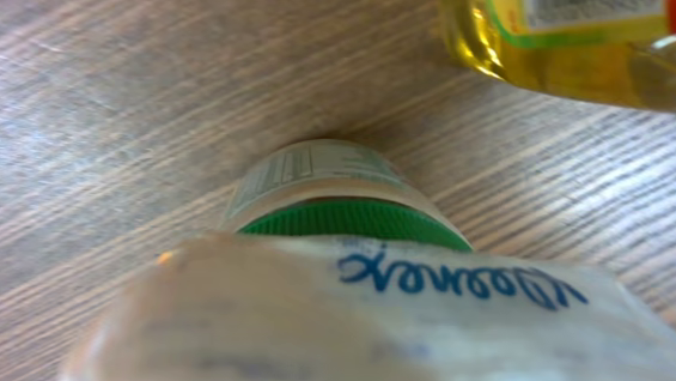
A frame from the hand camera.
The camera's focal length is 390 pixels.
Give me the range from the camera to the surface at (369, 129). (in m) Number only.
0.130

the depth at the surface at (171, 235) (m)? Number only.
0.133

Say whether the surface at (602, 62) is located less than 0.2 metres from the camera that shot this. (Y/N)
Y

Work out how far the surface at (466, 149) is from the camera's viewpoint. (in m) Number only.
0.136

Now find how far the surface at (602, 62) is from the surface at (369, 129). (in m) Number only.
0.072

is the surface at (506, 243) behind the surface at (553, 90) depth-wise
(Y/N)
Y

